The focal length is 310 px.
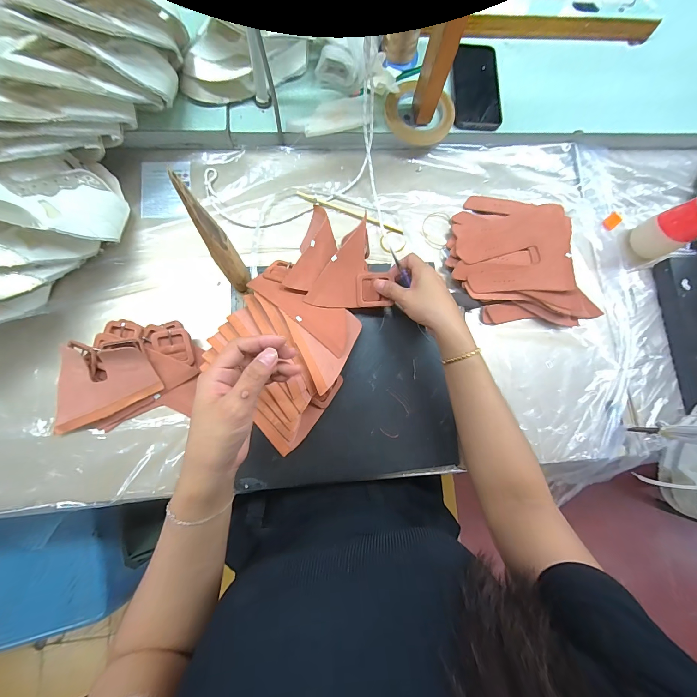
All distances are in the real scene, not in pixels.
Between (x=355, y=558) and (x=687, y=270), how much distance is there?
66.0 cm

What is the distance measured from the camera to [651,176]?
0.55m

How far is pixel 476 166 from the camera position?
1.723 feet

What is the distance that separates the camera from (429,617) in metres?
0.19

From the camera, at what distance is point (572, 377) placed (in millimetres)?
473

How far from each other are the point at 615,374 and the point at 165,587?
24.98 inches

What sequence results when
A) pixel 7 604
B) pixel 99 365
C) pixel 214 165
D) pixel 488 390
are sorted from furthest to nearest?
pixel 7 604, pixel 214 165, pixel 99 365, pixel 488 390

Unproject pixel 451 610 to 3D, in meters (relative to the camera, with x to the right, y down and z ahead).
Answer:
(0.064, 0.163, 0.190)

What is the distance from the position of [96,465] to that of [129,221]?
0.35 m

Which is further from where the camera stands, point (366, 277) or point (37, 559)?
point (37, 559)

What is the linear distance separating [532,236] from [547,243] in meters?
0.02

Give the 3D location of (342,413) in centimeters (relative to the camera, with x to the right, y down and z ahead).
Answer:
(-0.8, 9.1, 42.3)

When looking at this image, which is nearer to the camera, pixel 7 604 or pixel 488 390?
pixel 488 390

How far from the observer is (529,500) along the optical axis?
306 mm

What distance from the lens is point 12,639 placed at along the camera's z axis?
563mm

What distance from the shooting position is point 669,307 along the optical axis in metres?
0.50

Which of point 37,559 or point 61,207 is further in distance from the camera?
point 37,559

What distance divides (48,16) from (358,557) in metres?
0.62

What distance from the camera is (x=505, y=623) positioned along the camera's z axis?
0.583ft

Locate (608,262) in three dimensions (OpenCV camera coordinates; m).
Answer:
(0.444, -0.147, 0.520)

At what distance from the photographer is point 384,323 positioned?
0.45 meters

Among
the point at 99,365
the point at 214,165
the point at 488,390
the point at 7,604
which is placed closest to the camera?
the point at 488,390

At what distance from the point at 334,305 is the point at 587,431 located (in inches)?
16.72
